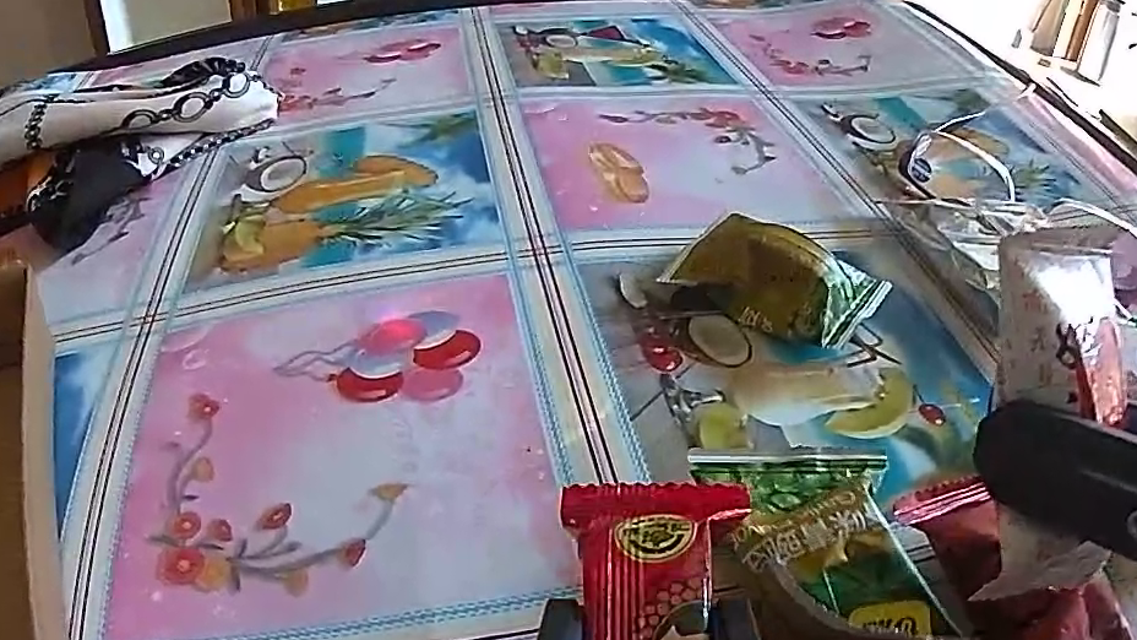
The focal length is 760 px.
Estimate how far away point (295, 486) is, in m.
0.190
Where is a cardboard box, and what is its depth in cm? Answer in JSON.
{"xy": [28, 457], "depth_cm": 14.5}
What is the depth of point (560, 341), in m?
0.236
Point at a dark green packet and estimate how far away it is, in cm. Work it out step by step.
Position in the image: (763, 286)
Endpoints: (696, 238), (858, 325)
Size in the image = √((858 − 696)² + (325 − 238)²) = 184 px
Actual size ≈ 6.2 cm
Distance from the camera = focal length × actual size / size in the image = 760 × 6.2 / 184 = 25.6 cm
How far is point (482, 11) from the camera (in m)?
0.470
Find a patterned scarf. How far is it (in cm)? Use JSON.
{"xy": [77, 139], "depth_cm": 26.8}
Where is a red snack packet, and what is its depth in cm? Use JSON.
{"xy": [653, 617], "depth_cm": 11.4}
